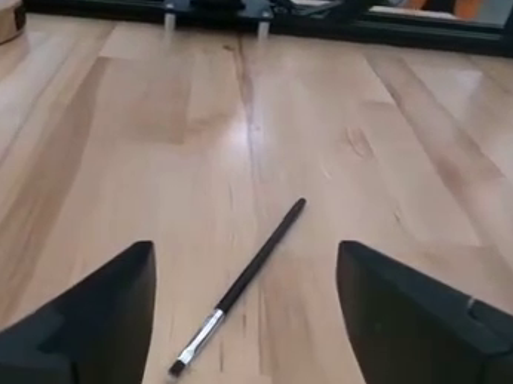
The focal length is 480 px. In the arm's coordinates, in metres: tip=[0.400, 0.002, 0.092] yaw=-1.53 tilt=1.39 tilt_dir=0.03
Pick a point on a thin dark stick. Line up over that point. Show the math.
Thin dark stick: at (255, 266)
Where the gripper would land: below the image
Error right in the image ~ 0.021 m
Error up in the image ~ 0.102 m
Image right, in the arm's axes = (cos(yaw), sin(yaw)) = (cos(-1.53), sin(-1.53)) = (0.041, -0.999)
Image up, in the arm's axes = (-sin(yaw), cos(yaw)) = (0.999, 0.041)
Move = error right * image right + error up * image up = 0.021 * (0.041, -0.999) + 0.102 * (0.999, 0.041) = (0.103, -0.017) m
Target = tip + move = (0.400, 0.002) + (0.103, -0.017) = (0.503, -0.015) m
Length of the move = sqrt(0.103**2 + (-0.017)**2) = 0.104 m
Lined up before the move (within 0.02 m)? 0.104 >= 0.02, so no
